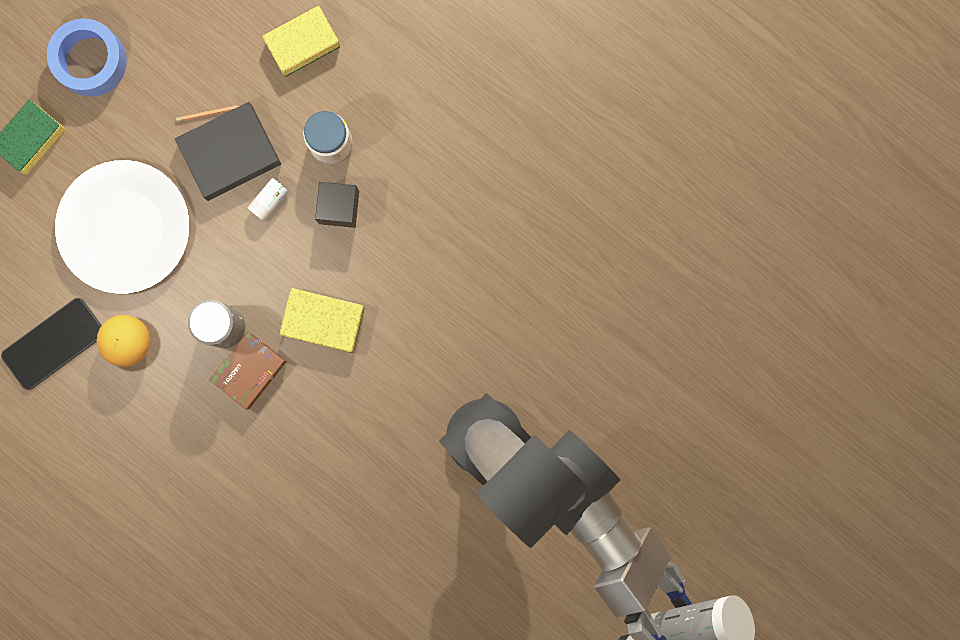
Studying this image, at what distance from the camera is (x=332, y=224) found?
7.257 ft

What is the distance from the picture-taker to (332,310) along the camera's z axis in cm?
218.8

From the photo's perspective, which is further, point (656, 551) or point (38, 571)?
point (38, 571)

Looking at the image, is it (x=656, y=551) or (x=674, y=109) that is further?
(x=674, y=109)

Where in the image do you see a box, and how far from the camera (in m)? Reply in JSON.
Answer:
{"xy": [228, 151], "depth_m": 2.200}

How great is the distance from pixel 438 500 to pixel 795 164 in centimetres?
76.0

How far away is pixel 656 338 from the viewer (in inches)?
87.35

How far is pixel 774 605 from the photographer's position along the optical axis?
2.19 metres

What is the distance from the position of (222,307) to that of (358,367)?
24.0cm

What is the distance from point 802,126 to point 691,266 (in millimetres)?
280

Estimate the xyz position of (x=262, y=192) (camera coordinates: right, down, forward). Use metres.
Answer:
(-0.333, -0.195, 2.203)

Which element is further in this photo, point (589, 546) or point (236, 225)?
point (236, 225)

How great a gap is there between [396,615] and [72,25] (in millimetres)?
1028

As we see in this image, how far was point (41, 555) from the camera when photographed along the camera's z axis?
2.20 m

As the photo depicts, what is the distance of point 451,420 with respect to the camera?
2.18 meters

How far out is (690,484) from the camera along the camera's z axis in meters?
2.21

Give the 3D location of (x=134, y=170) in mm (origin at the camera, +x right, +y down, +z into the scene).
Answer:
(-533, -230, 2216)

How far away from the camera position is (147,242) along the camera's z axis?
7.290ft
